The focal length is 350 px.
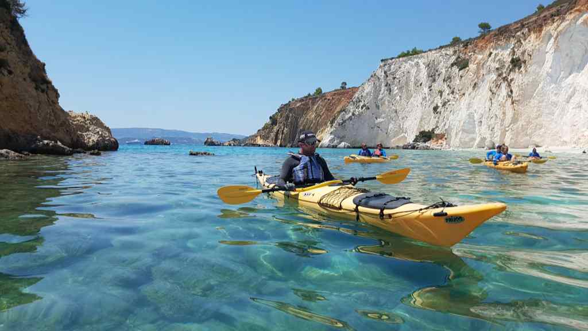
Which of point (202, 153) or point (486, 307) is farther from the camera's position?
point (202, 153)

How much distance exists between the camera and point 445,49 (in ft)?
183

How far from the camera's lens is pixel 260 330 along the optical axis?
2637 mm

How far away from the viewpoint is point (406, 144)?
5516 cm

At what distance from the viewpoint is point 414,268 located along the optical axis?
3.87 metres

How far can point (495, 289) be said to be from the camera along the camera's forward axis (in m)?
3.28

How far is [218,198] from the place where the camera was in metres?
8.62

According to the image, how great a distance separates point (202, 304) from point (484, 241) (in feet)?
12.9

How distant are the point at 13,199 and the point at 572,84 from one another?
41.9 m

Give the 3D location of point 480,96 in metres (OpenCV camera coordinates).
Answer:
(23.24, -8.60, 43.91)

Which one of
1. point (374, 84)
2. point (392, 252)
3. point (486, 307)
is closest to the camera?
point (486, 307)

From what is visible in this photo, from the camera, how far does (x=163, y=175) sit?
13.8 metres

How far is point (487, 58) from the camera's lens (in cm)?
4456

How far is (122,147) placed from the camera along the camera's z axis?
178ft

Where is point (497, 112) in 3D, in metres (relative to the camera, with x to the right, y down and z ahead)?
(23.27, -6.07, 40.38)

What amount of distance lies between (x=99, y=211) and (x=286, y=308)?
5159 millimetres

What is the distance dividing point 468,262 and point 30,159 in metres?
21.4

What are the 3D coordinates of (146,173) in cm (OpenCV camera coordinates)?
(-597, 34, 1430)

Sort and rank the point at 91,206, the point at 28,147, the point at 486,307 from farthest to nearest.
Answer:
the point at 28,147
the point at 91,206
the point at 486,307

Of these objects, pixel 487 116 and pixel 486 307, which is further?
pixel 487 116

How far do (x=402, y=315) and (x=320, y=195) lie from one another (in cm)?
367

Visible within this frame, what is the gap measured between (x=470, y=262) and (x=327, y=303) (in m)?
1.98
